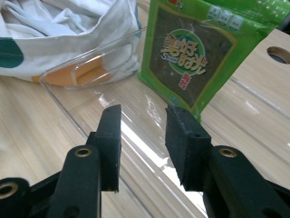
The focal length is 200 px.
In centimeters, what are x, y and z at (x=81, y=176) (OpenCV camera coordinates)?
(-2.0, 2.1, 5.8)

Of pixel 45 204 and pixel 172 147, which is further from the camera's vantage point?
pixel 172 147

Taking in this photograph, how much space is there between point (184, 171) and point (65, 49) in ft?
0.56

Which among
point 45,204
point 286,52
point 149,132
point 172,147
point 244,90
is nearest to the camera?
point 45,204

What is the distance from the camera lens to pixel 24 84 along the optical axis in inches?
10.14

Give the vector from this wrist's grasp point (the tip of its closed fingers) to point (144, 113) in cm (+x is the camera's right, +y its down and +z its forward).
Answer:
(0.0, -0.3, 14.7)

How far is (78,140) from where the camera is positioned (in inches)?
8.77

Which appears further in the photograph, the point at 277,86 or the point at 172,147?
the point at 277,86

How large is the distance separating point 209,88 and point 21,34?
0.30m

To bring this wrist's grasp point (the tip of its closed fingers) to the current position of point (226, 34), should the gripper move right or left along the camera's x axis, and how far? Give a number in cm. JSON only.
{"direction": "right", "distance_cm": 6.7}

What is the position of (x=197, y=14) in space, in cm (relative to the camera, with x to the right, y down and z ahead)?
(4.5, -8.0, 17.2)

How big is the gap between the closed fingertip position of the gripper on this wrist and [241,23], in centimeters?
11.0

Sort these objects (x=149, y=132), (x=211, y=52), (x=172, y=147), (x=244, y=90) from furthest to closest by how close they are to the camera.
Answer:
(x=244, y=90) → (x=149, y=132) → (x=211, y=52) → (x=172, y=147)

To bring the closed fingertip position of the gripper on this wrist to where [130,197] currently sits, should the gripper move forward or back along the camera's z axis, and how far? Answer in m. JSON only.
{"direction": "forward", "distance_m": 0.084}

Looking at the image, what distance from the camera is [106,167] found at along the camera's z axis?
0.08 metres

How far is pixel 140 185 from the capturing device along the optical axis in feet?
0.67

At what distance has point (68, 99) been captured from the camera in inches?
9.98

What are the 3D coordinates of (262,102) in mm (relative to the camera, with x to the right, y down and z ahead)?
(170, -9, 303)

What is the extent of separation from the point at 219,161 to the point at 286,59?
405mm

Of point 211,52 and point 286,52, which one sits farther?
point 286,52

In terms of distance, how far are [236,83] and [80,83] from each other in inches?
9.31

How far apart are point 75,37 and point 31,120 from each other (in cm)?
11.9

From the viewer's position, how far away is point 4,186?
5.5 cm

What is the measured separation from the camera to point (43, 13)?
1.080ft

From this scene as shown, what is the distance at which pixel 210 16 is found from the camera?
166 millimetres

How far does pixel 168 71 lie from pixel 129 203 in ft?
0.49

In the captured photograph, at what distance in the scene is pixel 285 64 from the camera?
14.57 inches
